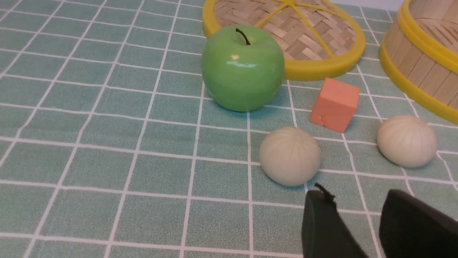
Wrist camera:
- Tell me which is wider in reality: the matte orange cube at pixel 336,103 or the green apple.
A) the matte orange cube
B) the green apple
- B) the green apple
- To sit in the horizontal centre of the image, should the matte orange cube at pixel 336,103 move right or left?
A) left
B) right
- A) left
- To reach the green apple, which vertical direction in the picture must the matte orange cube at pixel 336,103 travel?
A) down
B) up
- B) up
